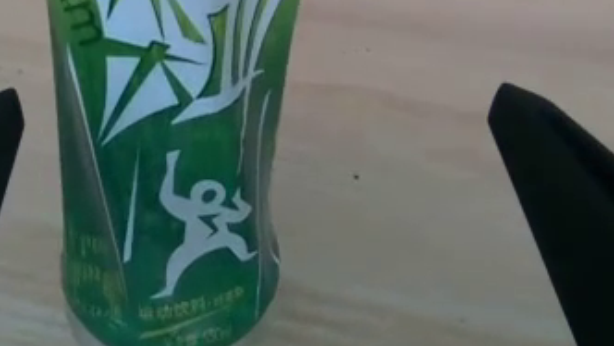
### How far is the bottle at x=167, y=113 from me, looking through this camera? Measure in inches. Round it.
Depth: 5 inches.

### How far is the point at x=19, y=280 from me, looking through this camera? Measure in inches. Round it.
Depth: 8 inches.

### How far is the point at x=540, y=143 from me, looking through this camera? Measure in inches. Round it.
Depth: 4 inches.

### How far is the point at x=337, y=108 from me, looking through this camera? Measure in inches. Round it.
Depth: 12 inches.

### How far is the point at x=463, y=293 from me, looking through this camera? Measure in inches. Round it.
Depth: 8 inches.

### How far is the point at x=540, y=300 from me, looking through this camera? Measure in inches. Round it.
Depth: 9 inches.

